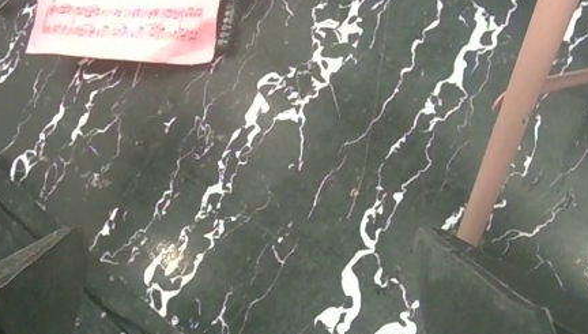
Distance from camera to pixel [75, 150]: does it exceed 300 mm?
Yes
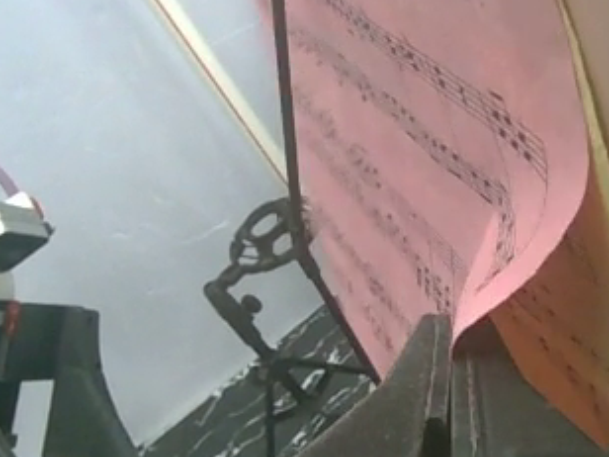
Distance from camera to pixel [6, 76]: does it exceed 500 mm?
Yes
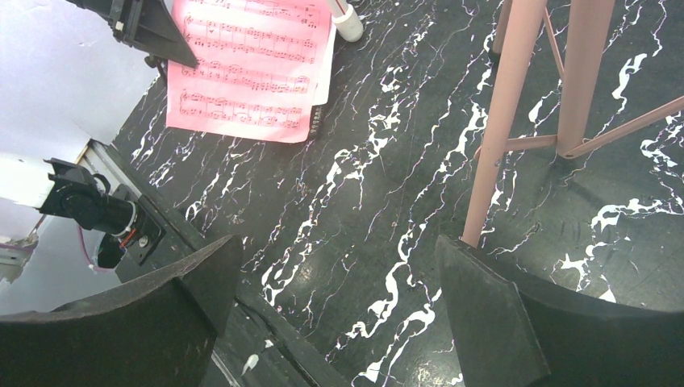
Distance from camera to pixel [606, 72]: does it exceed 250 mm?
Yes
